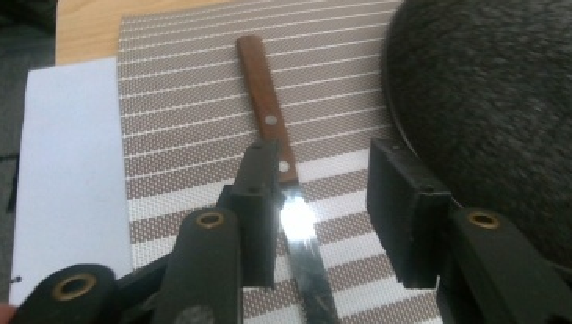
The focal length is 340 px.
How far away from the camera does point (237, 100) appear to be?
0.653 feet

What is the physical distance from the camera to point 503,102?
199mm

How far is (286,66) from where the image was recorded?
21.2cm

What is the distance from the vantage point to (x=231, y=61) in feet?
0.69

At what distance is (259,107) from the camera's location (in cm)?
18.7

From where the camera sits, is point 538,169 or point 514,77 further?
point 514,77

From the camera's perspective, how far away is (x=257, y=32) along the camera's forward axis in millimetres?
224

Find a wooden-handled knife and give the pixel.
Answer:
[284,177]

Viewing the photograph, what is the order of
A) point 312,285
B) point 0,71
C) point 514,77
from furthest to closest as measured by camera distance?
point 0,71 → point 514,77 → point 312,285

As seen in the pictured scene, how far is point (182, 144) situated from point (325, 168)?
79 millimetres

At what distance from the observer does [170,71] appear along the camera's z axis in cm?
20.6

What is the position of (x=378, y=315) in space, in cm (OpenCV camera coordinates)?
(4.3, 7.1, 15.6)

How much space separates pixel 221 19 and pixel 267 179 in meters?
0.18

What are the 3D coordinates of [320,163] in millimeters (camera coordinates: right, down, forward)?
(19, 1, 186)

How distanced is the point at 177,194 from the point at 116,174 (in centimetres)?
3.5

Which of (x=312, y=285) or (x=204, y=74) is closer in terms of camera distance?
(x=312, y=285)

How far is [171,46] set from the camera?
0.708 ft

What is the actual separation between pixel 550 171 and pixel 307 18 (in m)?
0.17
